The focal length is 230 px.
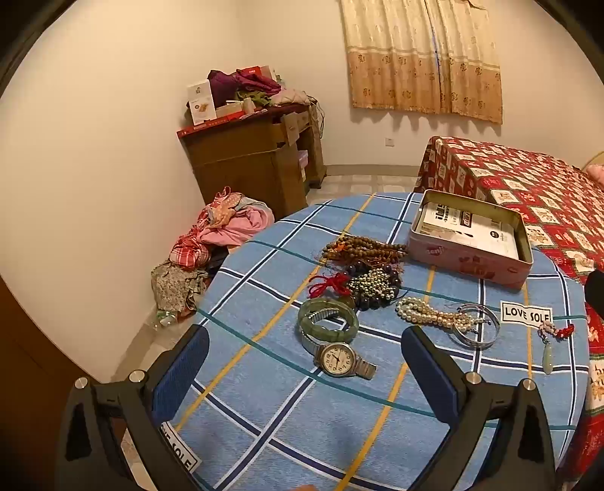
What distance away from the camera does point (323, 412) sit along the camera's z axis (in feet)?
0.566

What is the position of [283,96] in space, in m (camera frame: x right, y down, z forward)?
(-0.142, -1.101, 1.276)

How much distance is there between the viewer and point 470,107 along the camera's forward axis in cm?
133.7

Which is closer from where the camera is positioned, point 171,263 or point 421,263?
point 421,263

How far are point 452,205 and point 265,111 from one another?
3.214ft

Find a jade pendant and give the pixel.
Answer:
(547, 353)

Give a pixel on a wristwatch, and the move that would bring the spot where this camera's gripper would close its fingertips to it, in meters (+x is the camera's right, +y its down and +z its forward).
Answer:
(337,358), offset (0.033, 0.062, 0.082)

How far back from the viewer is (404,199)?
44.3 cm

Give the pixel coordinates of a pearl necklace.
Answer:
(430, 315)

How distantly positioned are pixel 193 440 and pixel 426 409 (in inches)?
8.60

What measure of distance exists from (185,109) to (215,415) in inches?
60.63

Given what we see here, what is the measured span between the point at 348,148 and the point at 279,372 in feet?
7.410

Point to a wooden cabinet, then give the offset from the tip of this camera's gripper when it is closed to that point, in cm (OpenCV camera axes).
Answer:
[249,159], offset (-29.4, -57.8, 101.1)

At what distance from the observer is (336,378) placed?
20.3 centimetres

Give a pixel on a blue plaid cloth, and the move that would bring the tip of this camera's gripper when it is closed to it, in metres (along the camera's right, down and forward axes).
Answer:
[264,415], offset (-0.036, 0.106, 0.044)

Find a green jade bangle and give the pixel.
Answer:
[327,320]

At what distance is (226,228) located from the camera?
45.05 inches

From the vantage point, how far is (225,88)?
1.035 metres

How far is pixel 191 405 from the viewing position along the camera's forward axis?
7.15 inches

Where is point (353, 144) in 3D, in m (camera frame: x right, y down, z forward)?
(0.472, -1.128, 2.023)

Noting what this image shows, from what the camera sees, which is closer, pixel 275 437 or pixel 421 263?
pixel 275 437

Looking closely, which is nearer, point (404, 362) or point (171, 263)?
point (404, 362)

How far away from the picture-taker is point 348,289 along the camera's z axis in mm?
272
